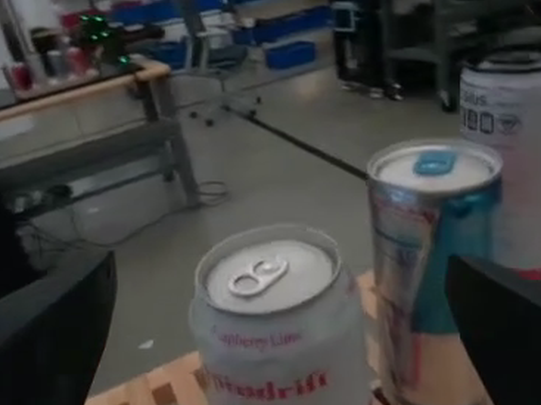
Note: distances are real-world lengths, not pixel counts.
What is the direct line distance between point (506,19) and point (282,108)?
184 cm.
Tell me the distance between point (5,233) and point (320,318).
226 cm.
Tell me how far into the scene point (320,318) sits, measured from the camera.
15 cm.
